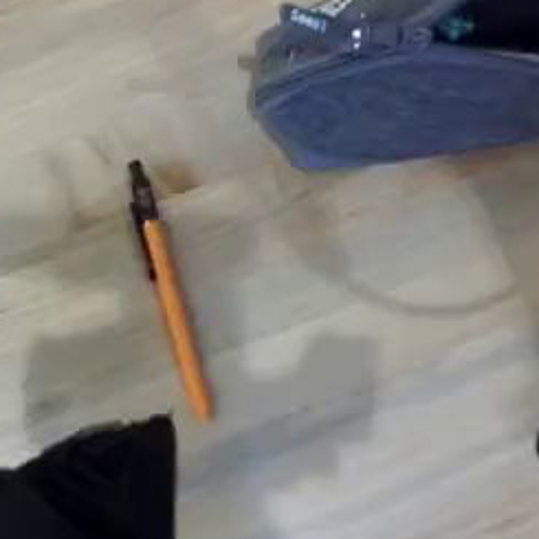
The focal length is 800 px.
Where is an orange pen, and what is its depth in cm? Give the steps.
Location: (168, 315)
Endpoints: (131, 164), (203, 418)
Apparent span = √((203 - 131)² + (418 - 164)²) = 264 px
True span ≈ 14.3 cm
Depth = focal length · true span / apparent span = 800 · 14.3 / 264 = 43.3 cm
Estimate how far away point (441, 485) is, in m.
0.47
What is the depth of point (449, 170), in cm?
45.8
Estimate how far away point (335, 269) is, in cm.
45.5
